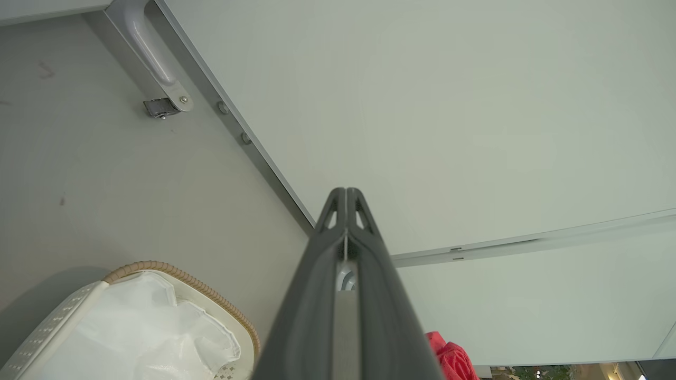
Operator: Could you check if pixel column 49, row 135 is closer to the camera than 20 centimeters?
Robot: no
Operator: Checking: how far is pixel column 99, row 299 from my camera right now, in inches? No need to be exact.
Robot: It's roughly 11 inches from the lens.
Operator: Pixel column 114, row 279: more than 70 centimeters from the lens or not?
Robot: no
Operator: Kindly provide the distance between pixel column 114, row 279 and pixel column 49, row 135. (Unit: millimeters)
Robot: 237 millimeters
